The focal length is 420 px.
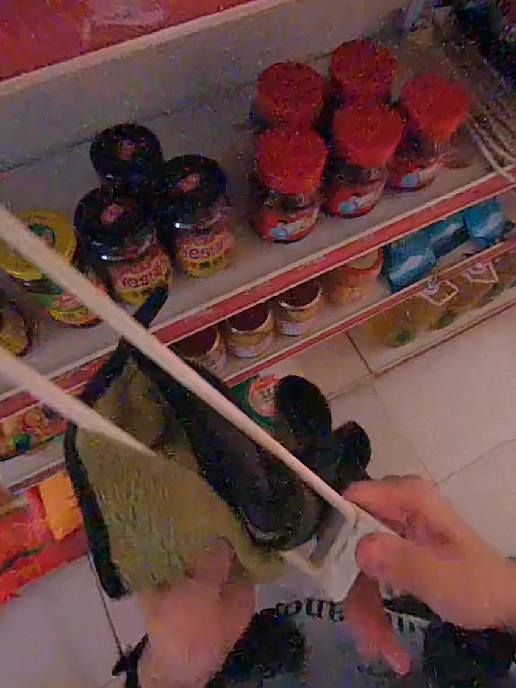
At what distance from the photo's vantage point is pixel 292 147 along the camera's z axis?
459mm

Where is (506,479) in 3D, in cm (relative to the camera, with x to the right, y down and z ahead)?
(87.9, 47.8, 146.9)

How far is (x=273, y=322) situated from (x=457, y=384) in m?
1.00

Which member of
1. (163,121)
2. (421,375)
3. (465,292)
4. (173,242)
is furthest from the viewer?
(421,375)

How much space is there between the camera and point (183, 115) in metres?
0.40

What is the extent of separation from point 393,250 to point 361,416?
2.438 ft

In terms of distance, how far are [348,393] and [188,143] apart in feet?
3.77

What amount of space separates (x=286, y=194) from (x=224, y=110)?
0.358 feet

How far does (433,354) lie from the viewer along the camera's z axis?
4.602 feet

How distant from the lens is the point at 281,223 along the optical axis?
488 mm

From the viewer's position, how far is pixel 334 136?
1.504 feet

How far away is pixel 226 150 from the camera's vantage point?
44.0cm

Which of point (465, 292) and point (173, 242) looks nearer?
point (173, 242)

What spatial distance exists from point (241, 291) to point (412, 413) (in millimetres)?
1157

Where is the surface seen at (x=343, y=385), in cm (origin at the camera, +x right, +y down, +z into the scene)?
(29.6, 14.4, 143.5)

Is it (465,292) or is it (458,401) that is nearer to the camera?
(465,292)

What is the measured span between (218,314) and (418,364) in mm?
1079

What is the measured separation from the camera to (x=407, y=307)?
1326 millimetres

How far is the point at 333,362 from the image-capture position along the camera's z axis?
143.2cm

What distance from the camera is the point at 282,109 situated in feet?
1.45

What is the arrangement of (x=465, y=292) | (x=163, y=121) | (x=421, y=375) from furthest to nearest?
(x=421, y=375), (x=465, y=292), (x=163, y=121)

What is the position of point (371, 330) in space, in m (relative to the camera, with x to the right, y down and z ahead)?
(0.378, -0.046, 1.380)
